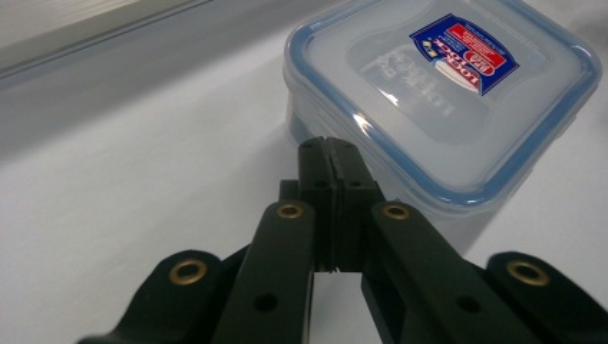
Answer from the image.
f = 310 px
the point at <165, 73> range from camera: 160 millimetres
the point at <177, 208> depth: 128 millimetres
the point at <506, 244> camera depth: 143 millimetres
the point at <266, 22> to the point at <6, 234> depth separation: 77 millimetres
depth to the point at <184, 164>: 138 millimetres
